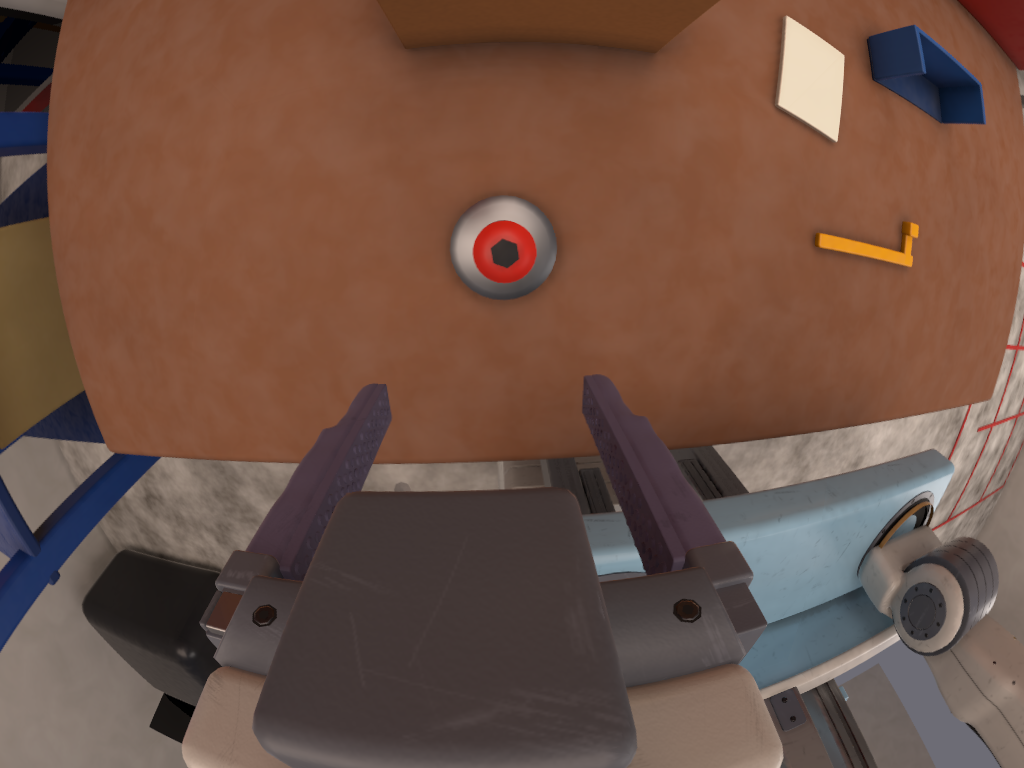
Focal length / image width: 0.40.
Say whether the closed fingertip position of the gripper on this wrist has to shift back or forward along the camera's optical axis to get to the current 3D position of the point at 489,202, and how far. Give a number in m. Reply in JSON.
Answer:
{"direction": "forward", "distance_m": 0.141}

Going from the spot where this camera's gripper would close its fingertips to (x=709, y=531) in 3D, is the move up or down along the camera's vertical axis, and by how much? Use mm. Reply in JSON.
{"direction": "down", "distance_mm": 27}

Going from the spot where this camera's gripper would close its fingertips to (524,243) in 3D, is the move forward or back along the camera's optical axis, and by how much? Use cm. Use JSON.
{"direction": "forward", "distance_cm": 11.8}

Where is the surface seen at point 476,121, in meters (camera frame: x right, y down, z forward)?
(-0.029, -0.218, 0.290)

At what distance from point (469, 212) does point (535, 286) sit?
0.08 m

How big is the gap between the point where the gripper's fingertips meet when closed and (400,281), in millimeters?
217

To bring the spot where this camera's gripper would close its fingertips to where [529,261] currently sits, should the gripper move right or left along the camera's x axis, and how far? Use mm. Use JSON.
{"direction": "right", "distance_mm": 24}

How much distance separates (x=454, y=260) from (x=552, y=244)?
8.3 centimetres

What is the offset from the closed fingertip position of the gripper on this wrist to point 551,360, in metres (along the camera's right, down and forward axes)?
(0.048, -0.028, 0.211)

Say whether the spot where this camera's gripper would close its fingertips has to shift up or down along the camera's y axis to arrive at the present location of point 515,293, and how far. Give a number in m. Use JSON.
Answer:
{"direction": "up", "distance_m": 0.083}

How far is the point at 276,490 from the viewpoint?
150.6 cm

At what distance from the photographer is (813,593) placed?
308 mm

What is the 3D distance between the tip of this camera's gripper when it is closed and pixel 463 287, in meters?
0.20

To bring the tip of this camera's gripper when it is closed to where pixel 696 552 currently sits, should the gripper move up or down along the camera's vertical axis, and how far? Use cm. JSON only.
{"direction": "down", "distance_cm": 2.9}

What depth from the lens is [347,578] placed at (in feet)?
0.12

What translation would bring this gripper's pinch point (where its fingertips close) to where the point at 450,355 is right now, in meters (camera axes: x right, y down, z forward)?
(-0.046, -0.032, 0.205)

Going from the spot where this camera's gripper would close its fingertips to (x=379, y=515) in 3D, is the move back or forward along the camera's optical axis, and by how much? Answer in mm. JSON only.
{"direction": "back", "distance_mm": 123}

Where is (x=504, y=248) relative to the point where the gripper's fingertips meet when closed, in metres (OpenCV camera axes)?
(0.006, -0.102, 0.112)

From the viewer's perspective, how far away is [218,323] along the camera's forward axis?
1.133ft

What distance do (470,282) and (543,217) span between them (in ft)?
0.27
